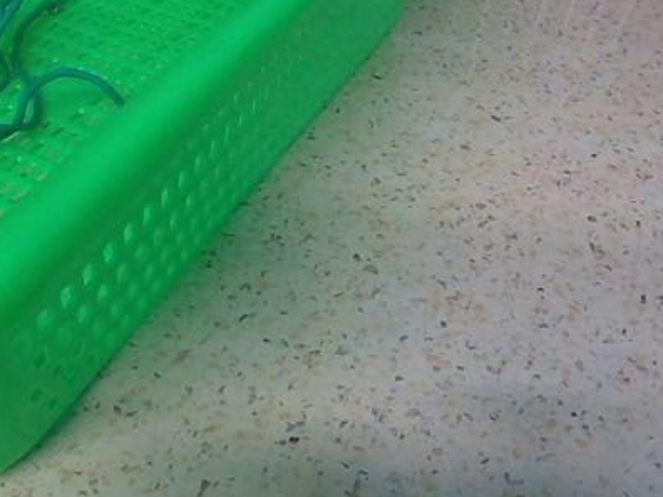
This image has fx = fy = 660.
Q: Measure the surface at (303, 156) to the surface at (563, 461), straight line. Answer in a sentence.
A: The vector from the surface at (303, 156) to the surface at (563, 461) has a length of 149mm.
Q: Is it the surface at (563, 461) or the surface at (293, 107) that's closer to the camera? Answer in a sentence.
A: Of the surface at (563, 461) and the surface at (293, 107), the camera is closer to the surface at (563, 461).
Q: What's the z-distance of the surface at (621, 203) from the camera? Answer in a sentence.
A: The estimated depth of the surface at (621, 203) from the camera is 258mm.
